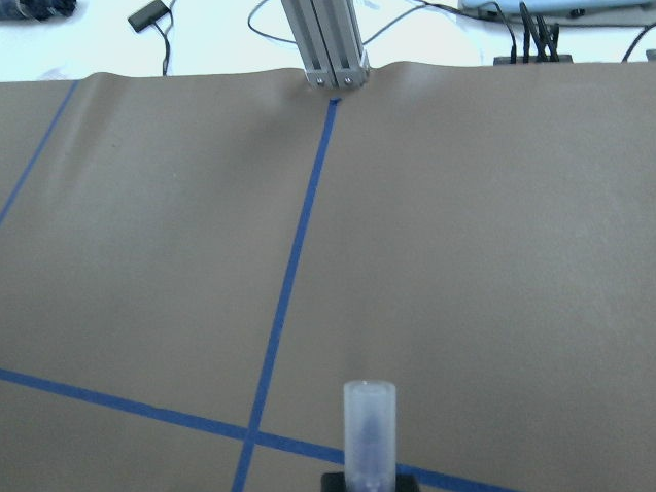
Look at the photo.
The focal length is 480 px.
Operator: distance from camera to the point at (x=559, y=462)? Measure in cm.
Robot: 34.7 centimeters.
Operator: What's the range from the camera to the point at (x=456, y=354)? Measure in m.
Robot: 0.412 meters.
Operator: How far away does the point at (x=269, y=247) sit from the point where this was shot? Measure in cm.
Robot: 53.9 centimeters.
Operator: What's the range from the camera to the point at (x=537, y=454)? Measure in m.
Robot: 0.354 meters.
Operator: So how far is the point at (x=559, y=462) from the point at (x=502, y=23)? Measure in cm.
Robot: 61.6 centimeters.
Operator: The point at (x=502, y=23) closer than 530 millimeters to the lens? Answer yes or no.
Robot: No.
